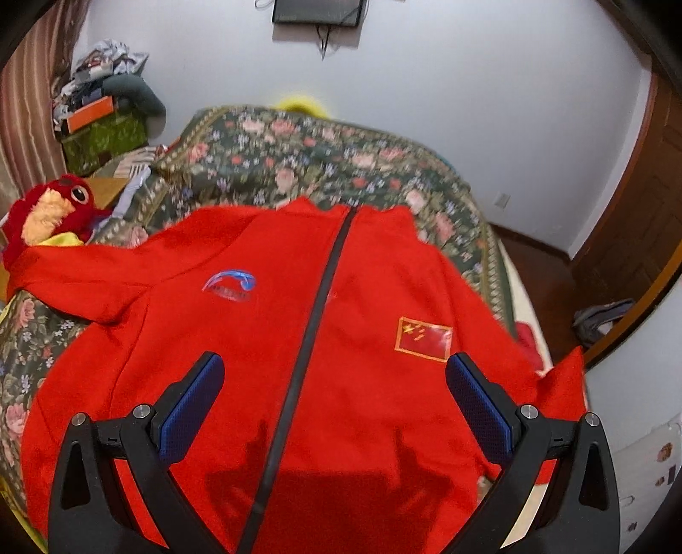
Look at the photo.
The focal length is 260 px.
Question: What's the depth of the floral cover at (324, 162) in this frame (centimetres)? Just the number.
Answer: 50.7

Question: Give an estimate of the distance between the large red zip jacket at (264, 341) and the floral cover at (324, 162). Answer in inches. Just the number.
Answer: 16.2

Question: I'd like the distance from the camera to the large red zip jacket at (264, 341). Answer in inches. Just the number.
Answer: 9.2

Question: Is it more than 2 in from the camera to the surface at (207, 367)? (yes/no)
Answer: Yes.

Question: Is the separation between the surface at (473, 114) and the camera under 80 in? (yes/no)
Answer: Yes.

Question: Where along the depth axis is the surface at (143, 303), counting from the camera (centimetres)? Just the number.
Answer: 25.9

